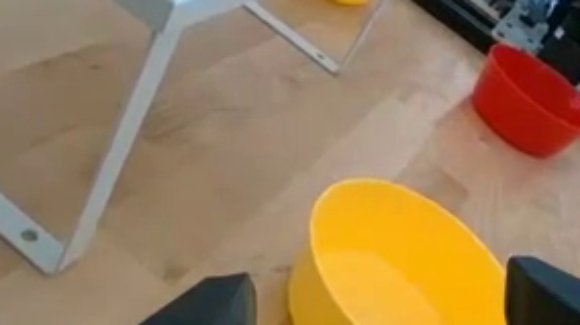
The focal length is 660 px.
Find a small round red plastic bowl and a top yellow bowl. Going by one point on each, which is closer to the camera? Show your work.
Small round red plastic bowl: pixel (538, 111), depth ≈ 56.2 cm
Top yellow bowl: pixel (397, 281), depth ≈ 36.2 cm
Depths: 36.2 < 56.2
Closer: top yellow bowl
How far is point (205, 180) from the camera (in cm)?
35.8
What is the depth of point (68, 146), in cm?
32.6
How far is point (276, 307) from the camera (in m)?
0.316
